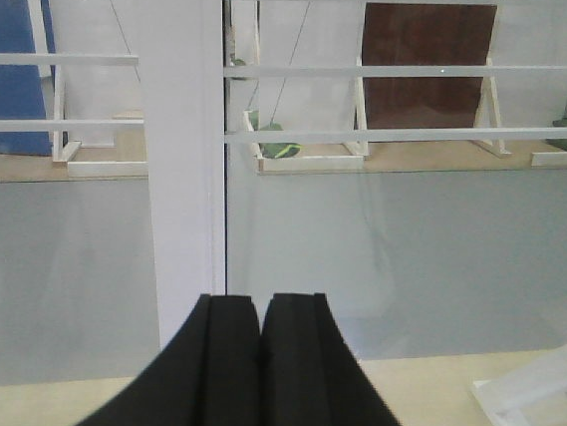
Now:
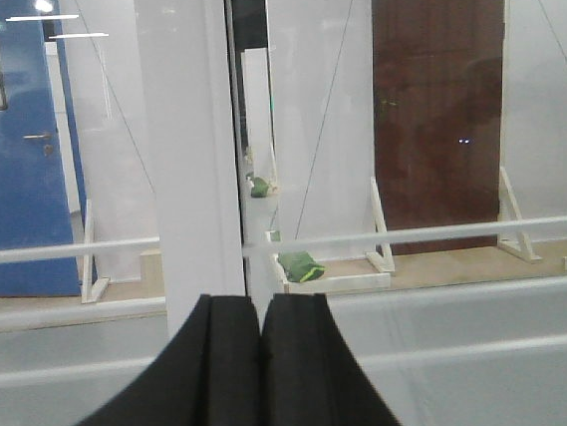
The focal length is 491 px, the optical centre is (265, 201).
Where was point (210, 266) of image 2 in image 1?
out of view
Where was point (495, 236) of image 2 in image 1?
[493, 7]
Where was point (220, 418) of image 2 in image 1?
on the gripper
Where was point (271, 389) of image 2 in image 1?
on the gripper
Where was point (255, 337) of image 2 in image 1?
on the gripper
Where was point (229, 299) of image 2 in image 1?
on the gripper
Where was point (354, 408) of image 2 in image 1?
on the gripper
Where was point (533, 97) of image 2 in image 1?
out of view
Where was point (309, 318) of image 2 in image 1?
on the gripper
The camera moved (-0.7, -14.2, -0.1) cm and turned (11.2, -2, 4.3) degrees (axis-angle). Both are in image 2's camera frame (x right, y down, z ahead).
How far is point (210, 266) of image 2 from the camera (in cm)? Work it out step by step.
Match in image 1: out of view, so can't triangulate
Estimated depth: about 45.0 cm
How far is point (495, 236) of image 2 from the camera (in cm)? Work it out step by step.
Match in image 1: (493, 7)
Lens distortion: small
Without the rotation = (493, 7) rotated by (-11.2, 2, -4.3) degrees = (489, 93)
Disparity in y = 93 - 236 = -143 px
Pixels from centre = 93 - 201 = -108 px
Depth = (focal length * move down - pixels from centre * move ahead) / disparity = (491 * (-14.2) - (-108) * (-0.1)) / (-143) = (-6972.2 - 10.8) / (-143) = -6983 / (-143) = 48.8 cm
